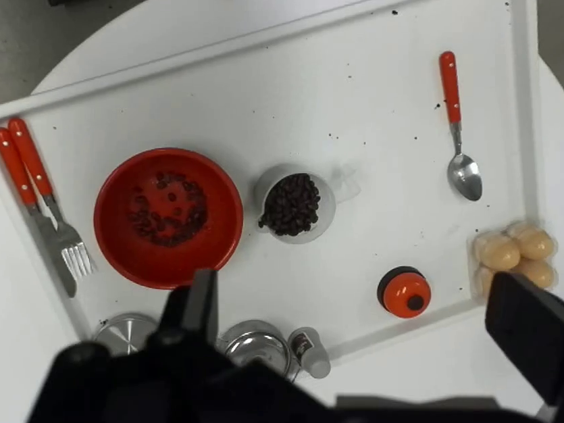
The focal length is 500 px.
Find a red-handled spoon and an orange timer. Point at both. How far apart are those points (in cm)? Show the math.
Red-handled spoon: at (454, 117), depth: about 62.6 cm
Orange timer: at (406, 294), depth: about 65.4 cm
Gap across the image: about 23.3 cm
Depth gap = 65.4 - 62.6 = 2.8 cm
Distance = sqrt(gap across the image^2 + depth gap^2) = sqrt(23.3^2 + 2.8^2) = 23.5 cm
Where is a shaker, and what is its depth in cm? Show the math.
Position in the image: (310, 353)
Edges: (297, 329), (324, 377)
Size in the image = sqrt((324 - 297)^2 + (377 - 329)^2) = 55 px
Real size: about 7.6 cm
Depth = focal length * real size / size in the image = 500 * 7.6 / 55 = 69.1 cm
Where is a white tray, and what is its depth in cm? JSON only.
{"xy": [243, 46], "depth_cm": 54.8}
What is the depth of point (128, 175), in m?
0.556
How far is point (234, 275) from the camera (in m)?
0.643
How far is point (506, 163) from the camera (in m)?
0.663
